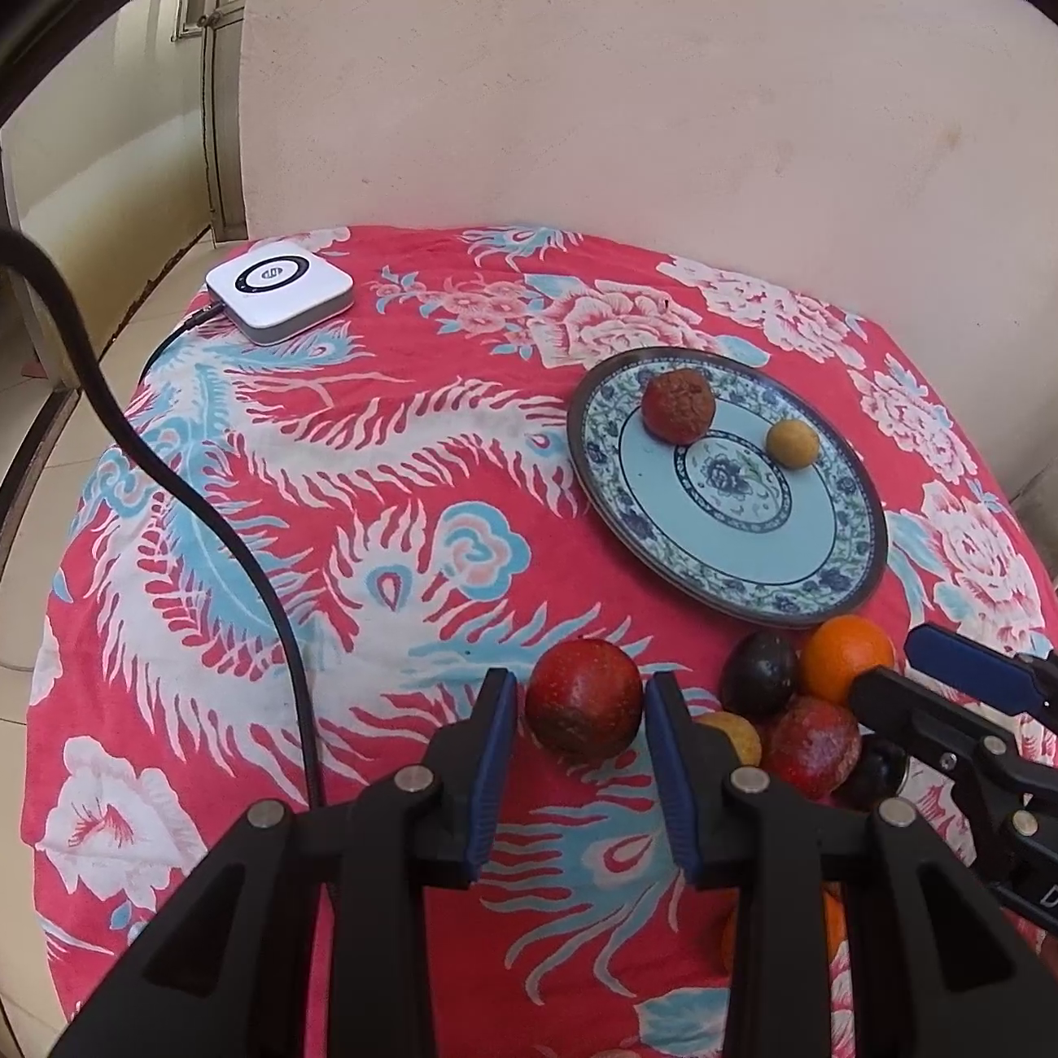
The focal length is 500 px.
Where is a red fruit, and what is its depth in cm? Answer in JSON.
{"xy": [583, 688], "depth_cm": 11.3}
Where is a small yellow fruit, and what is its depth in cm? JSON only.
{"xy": [791, 442], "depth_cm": 20.2}
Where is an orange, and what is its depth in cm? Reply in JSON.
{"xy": [850, 644], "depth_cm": 13.6}
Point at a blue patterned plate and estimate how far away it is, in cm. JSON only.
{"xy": [763, 541], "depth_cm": 18.6}
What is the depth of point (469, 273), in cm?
24.9
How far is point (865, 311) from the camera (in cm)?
38.1
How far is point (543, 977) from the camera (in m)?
0.095
